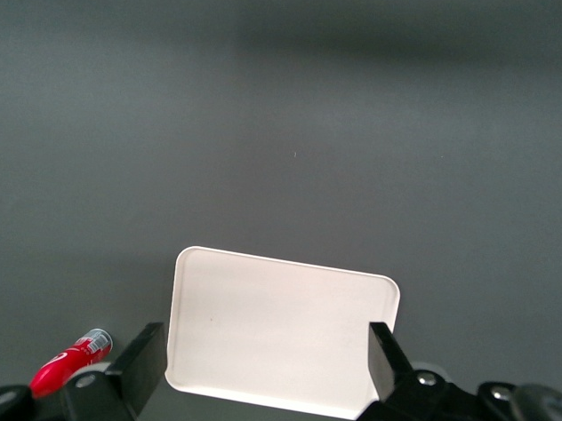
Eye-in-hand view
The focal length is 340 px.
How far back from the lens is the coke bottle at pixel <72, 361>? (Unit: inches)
Depth: 20.7 inches.
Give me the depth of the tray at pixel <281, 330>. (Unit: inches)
About 23.4 inches from the camera.
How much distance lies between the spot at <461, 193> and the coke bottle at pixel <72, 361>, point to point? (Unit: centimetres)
Straight line: 67.0 centimetres.
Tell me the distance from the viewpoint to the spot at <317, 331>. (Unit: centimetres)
Approximately 59.2 centimetres.
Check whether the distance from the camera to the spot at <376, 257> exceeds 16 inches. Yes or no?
Yes.
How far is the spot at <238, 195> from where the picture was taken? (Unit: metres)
That's 0.572 metres.
